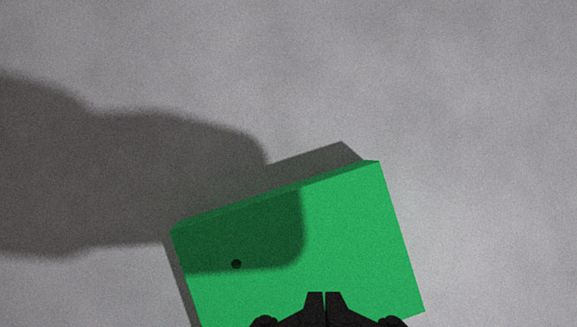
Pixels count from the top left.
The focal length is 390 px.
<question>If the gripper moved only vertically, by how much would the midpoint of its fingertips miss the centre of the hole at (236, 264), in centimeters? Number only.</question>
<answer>3.5</answer>
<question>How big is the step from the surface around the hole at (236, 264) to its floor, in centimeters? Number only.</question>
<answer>0.7</answer>
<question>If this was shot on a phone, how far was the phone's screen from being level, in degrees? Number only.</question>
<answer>6</answer>
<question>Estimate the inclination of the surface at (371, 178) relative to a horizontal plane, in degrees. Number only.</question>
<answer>0</answer>
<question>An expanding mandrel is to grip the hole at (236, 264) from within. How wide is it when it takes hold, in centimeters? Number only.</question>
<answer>0.5</answer>
